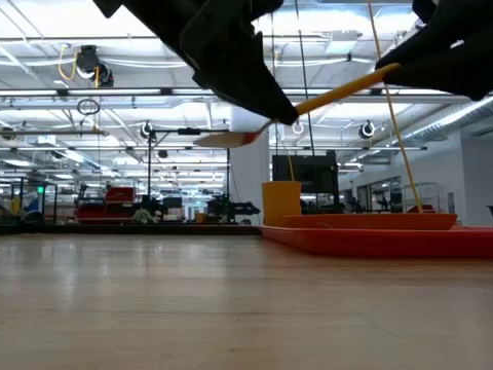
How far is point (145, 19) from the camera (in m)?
0.31
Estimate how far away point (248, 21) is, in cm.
32.4
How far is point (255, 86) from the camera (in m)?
0.29
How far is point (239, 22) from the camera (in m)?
0.27
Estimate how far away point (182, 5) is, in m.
0.28
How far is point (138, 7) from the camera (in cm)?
30.1
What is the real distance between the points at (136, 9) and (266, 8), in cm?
12.2
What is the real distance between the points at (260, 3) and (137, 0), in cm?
11.0
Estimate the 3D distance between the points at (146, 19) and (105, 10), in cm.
4.7
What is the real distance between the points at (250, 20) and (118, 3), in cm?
12.9
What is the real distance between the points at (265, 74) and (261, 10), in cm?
7.5
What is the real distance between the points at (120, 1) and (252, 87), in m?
0.15
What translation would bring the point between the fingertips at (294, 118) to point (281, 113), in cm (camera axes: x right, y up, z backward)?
-1.3, 0.2, 1.1
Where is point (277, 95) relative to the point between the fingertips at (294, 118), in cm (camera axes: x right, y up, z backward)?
-1.8, 1.8, 1.5
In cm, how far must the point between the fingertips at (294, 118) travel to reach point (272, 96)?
3.2
